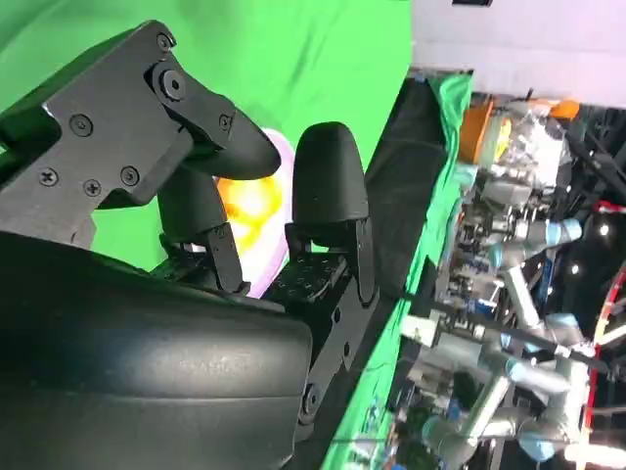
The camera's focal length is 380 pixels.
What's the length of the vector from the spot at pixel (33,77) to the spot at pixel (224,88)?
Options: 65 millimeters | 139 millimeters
139 millimeters

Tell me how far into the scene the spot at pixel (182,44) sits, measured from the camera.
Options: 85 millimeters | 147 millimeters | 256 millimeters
256 millimeters

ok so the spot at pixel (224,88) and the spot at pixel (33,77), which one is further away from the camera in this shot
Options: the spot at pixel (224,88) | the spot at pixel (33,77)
the spot at pixel (224,88)

